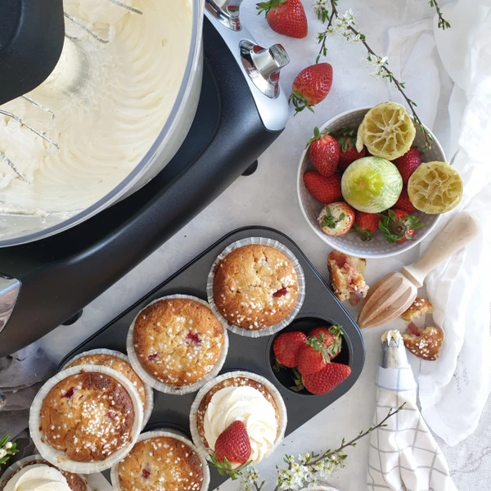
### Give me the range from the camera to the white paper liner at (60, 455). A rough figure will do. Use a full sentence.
The white paper liner at (60, 455) lies at roughly 60 centimetres from the camera.

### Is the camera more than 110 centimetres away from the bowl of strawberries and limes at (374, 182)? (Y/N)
N.

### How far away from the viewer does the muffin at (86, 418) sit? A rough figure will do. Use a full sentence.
The range from the camera to the muffin at (86, 418) is 59 centimetres.

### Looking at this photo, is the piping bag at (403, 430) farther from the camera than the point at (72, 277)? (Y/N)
Y.

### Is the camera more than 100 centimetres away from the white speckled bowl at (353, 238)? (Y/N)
N.

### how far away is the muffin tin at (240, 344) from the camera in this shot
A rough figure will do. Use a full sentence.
The depth of the muffin tin at (240, 344) is 63 centimetres.

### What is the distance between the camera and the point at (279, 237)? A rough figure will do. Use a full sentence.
The point at (279, 237) appears at a camera distance of 62 centimetres.

